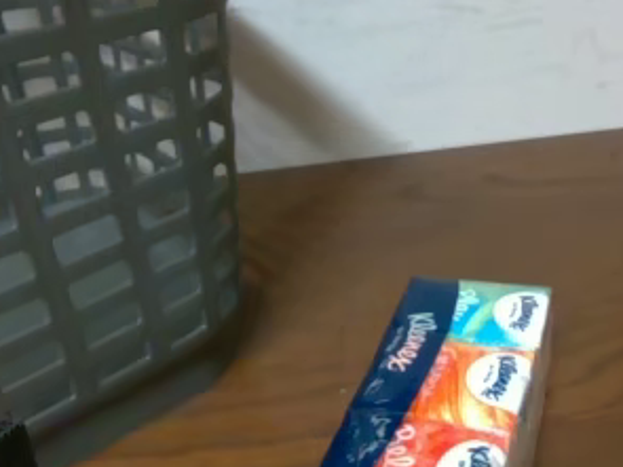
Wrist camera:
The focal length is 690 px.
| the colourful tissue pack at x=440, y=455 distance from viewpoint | 9.6 in |
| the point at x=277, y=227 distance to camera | 21.1 in |
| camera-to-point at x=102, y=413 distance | 13.4 in |
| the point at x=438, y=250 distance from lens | 18.8 in |
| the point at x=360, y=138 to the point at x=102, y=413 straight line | 14.4 in |
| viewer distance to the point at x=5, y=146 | 10.0 in |
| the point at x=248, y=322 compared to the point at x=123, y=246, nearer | the point at x=123, y=246 |
